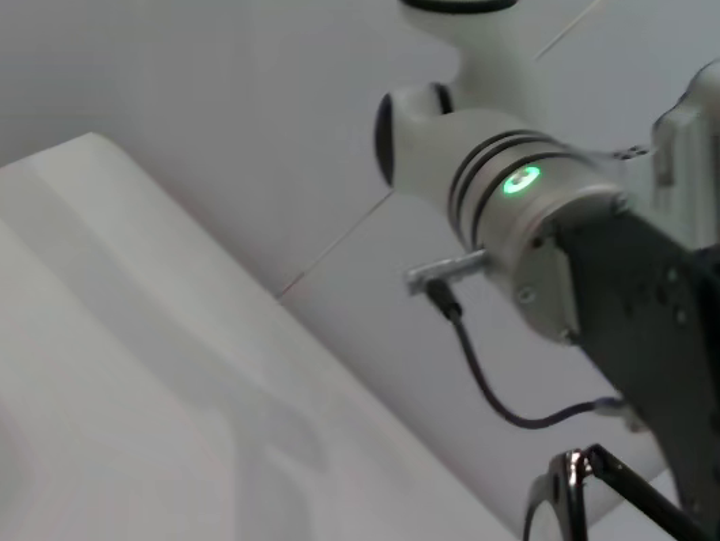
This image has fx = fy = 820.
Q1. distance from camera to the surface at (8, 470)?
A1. approx. 36.6 cm

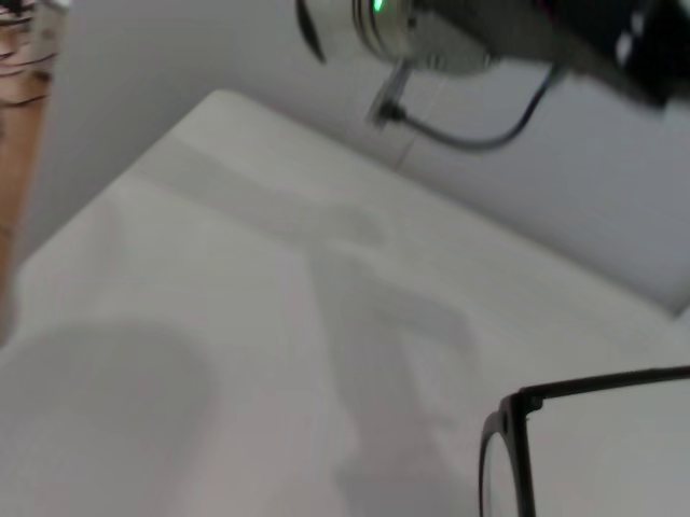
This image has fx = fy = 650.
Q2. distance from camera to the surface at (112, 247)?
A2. approx. 45.0 cm

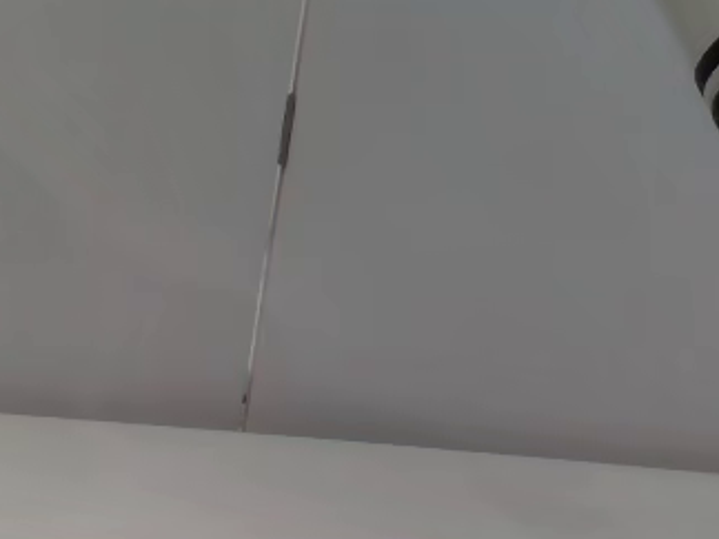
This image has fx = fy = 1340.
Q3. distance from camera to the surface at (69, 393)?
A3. approx. 75.6 cm

